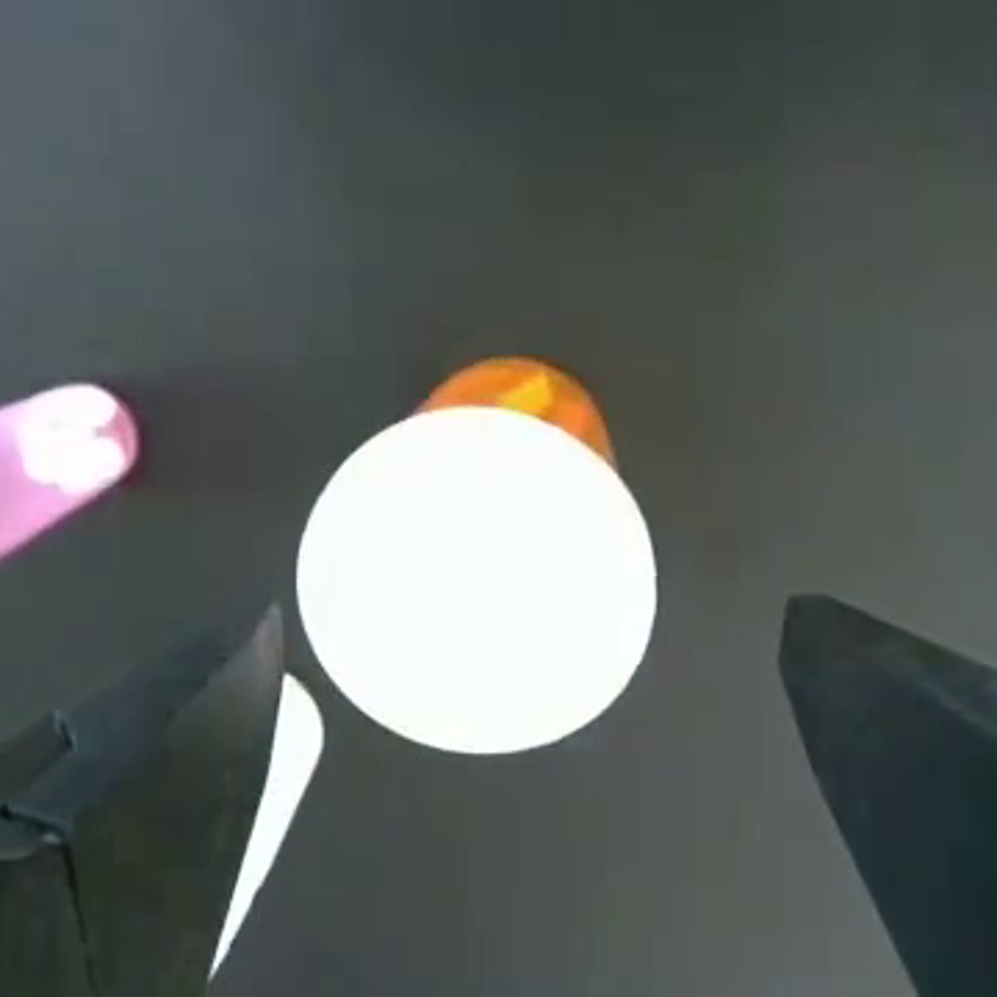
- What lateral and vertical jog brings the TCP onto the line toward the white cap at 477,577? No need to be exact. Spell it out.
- left by one centimetre, up by one centimetre
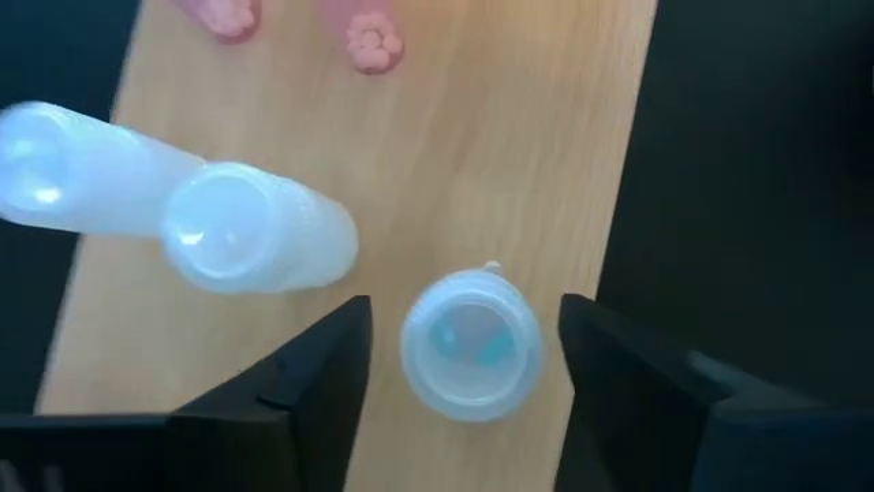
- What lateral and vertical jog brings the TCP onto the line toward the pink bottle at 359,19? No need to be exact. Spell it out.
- left by four centimetres, up by eight centimetres
